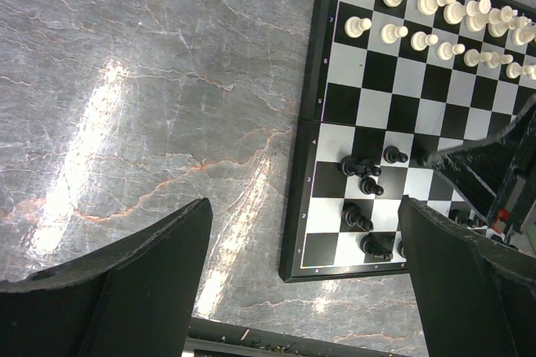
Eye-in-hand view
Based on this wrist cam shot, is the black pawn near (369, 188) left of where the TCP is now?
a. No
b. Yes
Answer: a
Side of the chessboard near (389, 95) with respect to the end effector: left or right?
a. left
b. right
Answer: b
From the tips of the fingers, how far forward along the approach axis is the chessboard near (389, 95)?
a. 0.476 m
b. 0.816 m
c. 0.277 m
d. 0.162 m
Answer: d
